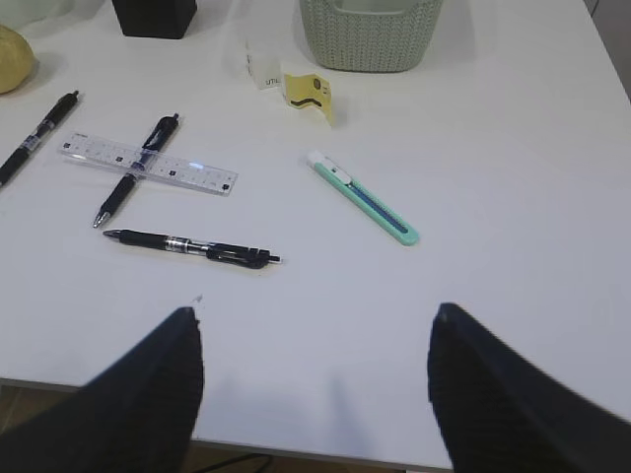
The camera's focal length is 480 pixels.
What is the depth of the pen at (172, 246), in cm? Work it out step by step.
Real size ≈ 14.6 cm
Edge pixels: (107, 237), (280, 262)
Size in the image = √((280 - 107)² + (262 - 237)²) = 175 px
Depth = focal length · real size / size in the image = 480 · 14.6 / 175 = 40.0 cm
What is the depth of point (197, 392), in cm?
11.3
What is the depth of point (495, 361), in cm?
9.0
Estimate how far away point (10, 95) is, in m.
0.52
